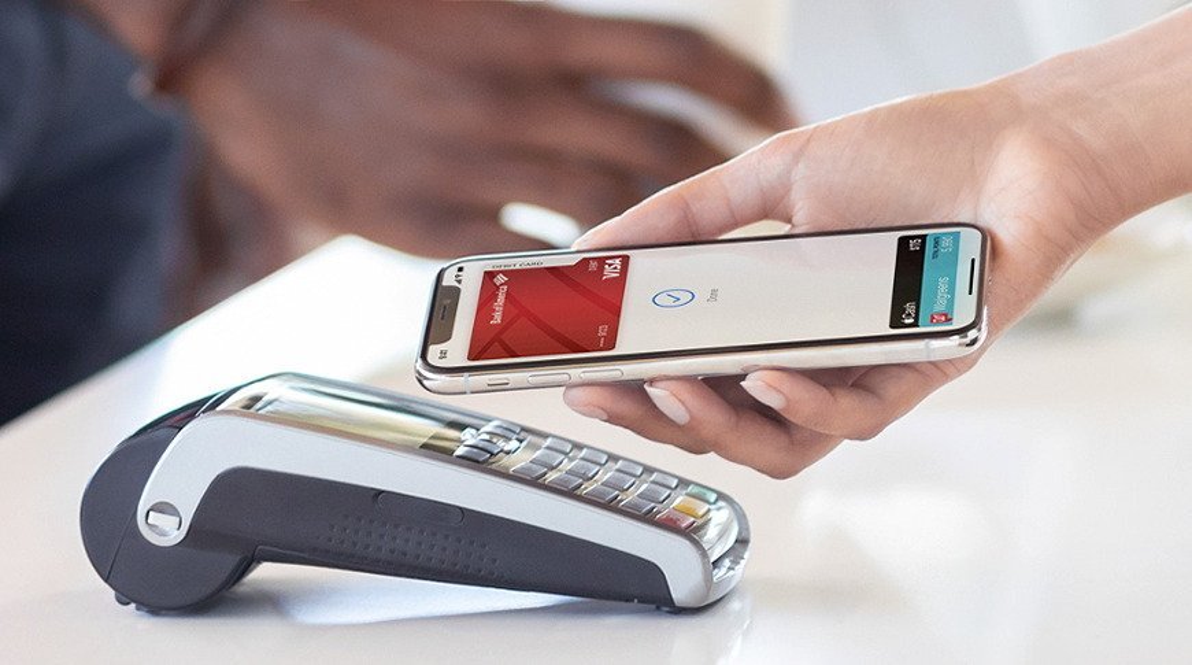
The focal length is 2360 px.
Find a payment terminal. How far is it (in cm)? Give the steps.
Pixel: (393, 501)
Endpoints: (92, 479), (744, 528)
Apparent size = sqrt((744 - 92)^2 + (528 - 479)^2) = 654 px
True size ≈ 16.0 cm
Distance = focal length * true size / apparent size = 2360 * 16.0 / 654 = 57.7 cm
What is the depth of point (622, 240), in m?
0.661
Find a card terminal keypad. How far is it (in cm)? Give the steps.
Pixel: (588, 473)
Endpoints: (462, 435), (711, 509)
Apparent size = sqrt((711 - 462)^2 + (509 - 435)^2) = 260 px
True size ≈ 6.5 cm
Distance = focal length * true size / apparent size = 2360 * 6.5 / 260 = 59.0 cm
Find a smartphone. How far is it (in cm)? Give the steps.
Pixel: (704, 310)
Endpoints: (425, 331), (984, 281)
Apparent size = sqrt((984 - 425)^2 + (331 - 281)^2) = 561 px
True size ≈ 14.7 cm
Distance = focal length * true size / apparent size = 2360 * 14.7 / 561 = 61.8 cm
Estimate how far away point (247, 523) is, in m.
0.580
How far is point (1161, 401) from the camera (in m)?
0.736
